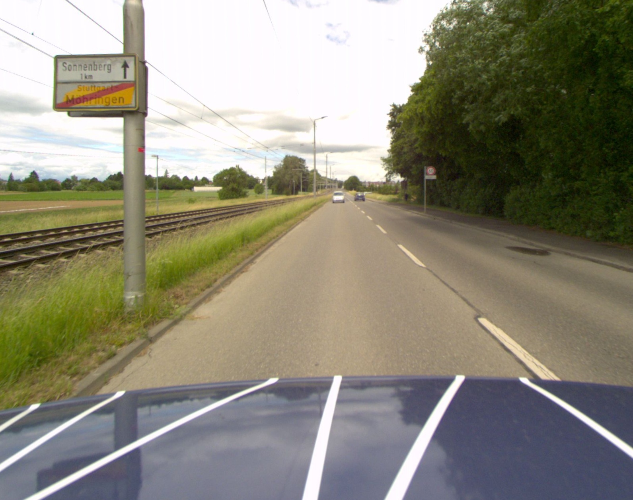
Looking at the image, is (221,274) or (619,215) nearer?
(221,274)

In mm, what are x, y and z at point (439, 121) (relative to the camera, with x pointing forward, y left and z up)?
(14826, -5349, 5534)

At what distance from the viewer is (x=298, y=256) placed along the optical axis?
382 inches

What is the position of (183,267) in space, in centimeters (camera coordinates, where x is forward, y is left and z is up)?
(665, 231, -28)

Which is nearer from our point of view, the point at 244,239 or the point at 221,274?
the point at 221,274

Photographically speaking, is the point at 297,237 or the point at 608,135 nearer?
the point at 608,135

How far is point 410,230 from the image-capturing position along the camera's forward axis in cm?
1474

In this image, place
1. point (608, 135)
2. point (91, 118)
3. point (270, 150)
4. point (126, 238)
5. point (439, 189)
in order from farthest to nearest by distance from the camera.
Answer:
1. point (270, 150)
2. point (439, 189)
3. point (126, 238)
4. point (608, 135)
5. point (91, 118)

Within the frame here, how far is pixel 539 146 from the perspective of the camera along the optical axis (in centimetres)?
1264

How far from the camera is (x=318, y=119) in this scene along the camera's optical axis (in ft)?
115

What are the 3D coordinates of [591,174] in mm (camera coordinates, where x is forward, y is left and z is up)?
(11085, -9028, 2443)

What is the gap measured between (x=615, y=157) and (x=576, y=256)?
348 cm

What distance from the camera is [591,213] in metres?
11.3

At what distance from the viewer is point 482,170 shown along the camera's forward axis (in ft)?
78.9

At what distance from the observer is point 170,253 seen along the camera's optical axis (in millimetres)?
6149

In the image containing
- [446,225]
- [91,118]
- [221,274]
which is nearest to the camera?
[91,118]

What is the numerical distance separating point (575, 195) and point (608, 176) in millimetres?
1809

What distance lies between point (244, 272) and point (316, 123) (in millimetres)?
30586

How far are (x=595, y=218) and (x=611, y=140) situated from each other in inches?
92.5

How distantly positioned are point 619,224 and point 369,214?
50.8 ft

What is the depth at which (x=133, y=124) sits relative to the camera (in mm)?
4127

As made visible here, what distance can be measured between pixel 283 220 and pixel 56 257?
8.37 meters

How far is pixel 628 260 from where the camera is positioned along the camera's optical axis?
8.04 meters
